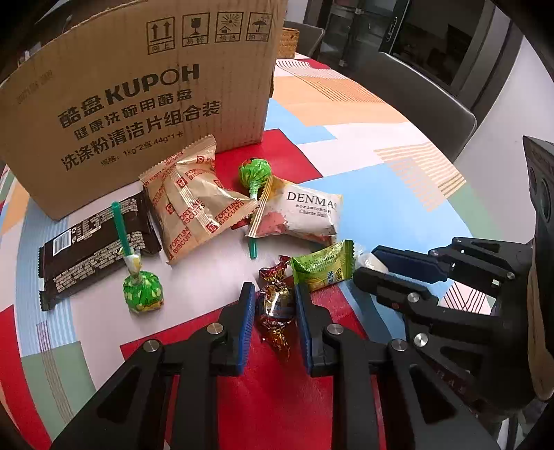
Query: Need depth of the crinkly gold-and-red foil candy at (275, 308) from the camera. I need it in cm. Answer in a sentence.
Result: From the look of it, the crinkly gold-and-red foil candy at (275, 308) is 11.2 cm from the camera.
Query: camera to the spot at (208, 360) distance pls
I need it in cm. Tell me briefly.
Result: The spot at (208, 360) sits 6.0 cm from the camera.
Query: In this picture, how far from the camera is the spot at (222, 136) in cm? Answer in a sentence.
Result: In this image, the depth of the spot at (222, 136) is roughly 16.5 cm.
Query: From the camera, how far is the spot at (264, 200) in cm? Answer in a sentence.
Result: Looking through the camera, the spot at (264, 200) is about 14.2 cm away.
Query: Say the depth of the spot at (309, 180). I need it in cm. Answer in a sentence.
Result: The picture puts the spot at (309, 180) at a depth of 18.0 cm.
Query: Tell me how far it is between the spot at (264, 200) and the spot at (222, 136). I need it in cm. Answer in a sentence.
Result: distance from the spot at (264, 200) to the spot at (222, 136) is roughly 7.6 cm
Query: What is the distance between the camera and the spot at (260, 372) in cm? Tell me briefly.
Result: The camera depth at the spot at (260, 372) is 10.3 cm.
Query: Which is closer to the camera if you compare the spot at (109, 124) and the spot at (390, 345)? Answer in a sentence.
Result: Of the spot at (109, 124) and the spot at (390, 345), the shallower in depth is the spot at (390, 345).
